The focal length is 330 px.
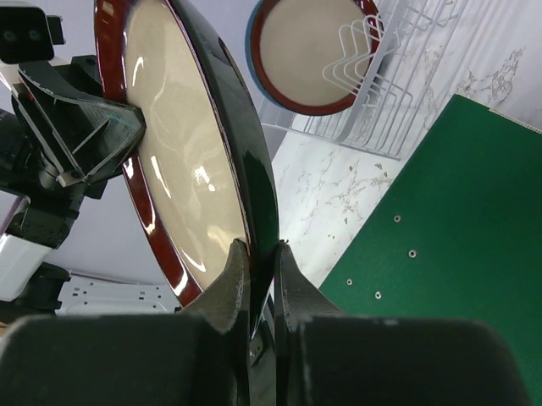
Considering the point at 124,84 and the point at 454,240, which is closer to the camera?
the point at 124,84

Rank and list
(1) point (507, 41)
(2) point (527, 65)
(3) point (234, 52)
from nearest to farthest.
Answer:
1. (2) point (527, 65)
2. (1) point (507, 41)
3. (3) point (234, 52)

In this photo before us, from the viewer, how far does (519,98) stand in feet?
1.022

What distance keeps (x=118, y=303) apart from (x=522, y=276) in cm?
56.7

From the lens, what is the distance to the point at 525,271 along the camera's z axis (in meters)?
0.227

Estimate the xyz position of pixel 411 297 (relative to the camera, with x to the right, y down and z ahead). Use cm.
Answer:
(12.4, 8.2, 28.7)

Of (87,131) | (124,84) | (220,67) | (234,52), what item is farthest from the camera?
(234,52)

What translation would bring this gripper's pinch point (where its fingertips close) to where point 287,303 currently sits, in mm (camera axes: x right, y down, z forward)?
(6, 4, -68)

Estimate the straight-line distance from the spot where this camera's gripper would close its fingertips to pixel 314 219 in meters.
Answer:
0.424

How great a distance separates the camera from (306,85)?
51.0 centimetres

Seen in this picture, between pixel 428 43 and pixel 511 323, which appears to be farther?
pixel 428 43

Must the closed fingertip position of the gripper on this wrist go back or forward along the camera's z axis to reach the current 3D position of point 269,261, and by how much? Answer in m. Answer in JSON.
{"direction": "back", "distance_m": 0.026}

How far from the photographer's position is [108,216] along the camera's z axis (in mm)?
807

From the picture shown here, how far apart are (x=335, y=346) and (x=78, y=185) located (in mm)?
367

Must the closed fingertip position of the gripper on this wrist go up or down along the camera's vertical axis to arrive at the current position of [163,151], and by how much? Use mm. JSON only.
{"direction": "up", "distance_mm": 56}

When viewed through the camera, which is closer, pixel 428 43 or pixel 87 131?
pixel 87 131

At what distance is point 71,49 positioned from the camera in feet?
2.051

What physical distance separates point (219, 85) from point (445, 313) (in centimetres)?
25.8

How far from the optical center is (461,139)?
0.270 meters

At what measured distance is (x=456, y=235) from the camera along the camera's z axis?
265 mm

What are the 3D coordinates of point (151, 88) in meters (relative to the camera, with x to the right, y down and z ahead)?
(-0.072, -0.071, 0.202)

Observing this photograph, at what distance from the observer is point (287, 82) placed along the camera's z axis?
0.508m

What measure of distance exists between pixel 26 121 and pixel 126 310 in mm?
383

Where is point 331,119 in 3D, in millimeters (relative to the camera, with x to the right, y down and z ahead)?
(114, -155, 609)

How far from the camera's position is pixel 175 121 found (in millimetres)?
193

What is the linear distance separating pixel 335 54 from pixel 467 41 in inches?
7.12

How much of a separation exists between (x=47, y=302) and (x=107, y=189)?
1.025 feet
